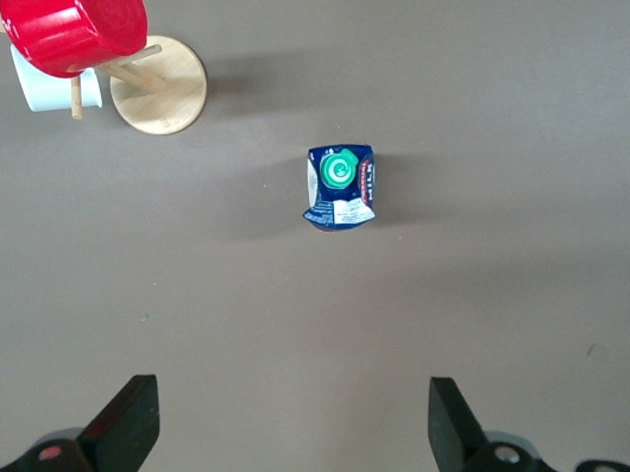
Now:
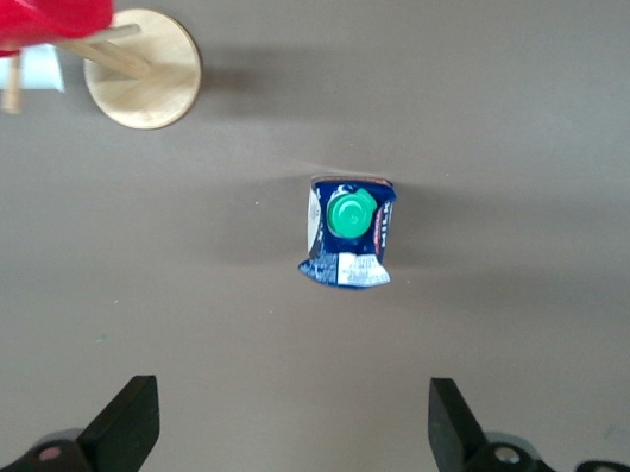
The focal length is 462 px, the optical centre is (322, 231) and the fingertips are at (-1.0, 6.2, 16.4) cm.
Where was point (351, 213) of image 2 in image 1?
[339, 168]
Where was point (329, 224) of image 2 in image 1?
[323, 178]
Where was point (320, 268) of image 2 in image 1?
[319, 213]
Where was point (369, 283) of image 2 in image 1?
[359, 220]
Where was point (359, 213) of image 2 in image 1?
[345, 168]
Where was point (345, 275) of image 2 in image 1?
[340, 217]
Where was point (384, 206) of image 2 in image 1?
[365, 161]
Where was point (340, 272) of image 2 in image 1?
[336, 215]
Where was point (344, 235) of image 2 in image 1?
[335, 186]
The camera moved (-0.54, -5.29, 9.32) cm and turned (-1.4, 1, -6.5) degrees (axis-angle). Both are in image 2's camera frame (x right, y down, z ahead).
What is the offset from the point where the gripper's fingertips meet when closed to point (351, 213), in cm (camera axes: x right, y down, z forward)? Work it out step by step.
Match in image 1: (339, 168)
Lens distortion: small
Corrected for the turn = (339, 168) rotated by (1.4, -1, 6.5) degrees = (339, 158)
Shift in y = 158 - 213 = -55 px
Pixels from centre = 158 - 231 = -73 px
Depth = (focal length * move down - pixels from centre * move ahead) / shift = (462 * (-5.29) - (-73) * 9.32) / (-55) = (-2443.98 - (-680.36)) / (-55) = -1763.62 / (-55) = 32.1 cm
Right of the camera = (x - centre x) * depth / focal length = (351 - 322) * 32.1 / 462 = 2.0 cm
Down from the camera = (y - centre y) * depth / focal length = (213 - 231) * 32.1 / 462 = -1.3 cm
From the fingertips = (right, down, depth) - fingertips = (2.0, -1.3, 32.1) - (-1.0, 6.2, 16.4) = (3.0, -7.5, 15.7) cm
Between the fingers? no
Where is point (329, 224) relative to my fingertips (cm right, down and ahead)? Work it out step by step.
Match in image 1: (323, 178)
Lens distortion: small
Corrected for the turn = (323, 178) rotated by (1.4, -1, 6.5) degrees = (322, 167)
Shift in y = 167 - 224 = -57 px
Pixels from centre = 167 - 231 = -64 px
Depth = (focal length * move down - pixels from centre * move ahead) / shift = (462 * (-5.29) - (-64) * 9.32) / (-57) = (-2443.98 - (-596.48)) / (-57) = -1847.5 / (-57) = 32.4 cm
Right of the camera = (x - centre x) * depth / focal length = (329 - 322) * 32.4 / 462 = 0.5 cm
Down from the camera = (y - centre y) * depth / focal length = (224 - 231) * 32.4 / 462 = -0.5 cm
From the fingertips = (right, down, depth) - fingertips = (0.5, -0.5, 32.4) - (-1.0, 6.2, 16.4) = (1.5, -6.7, 16.0) cm
Between the fingers? no
